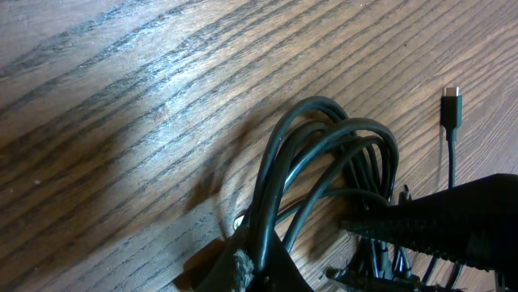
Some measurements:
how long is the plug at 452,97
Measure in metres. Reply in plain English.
Around 0.041 meters long.
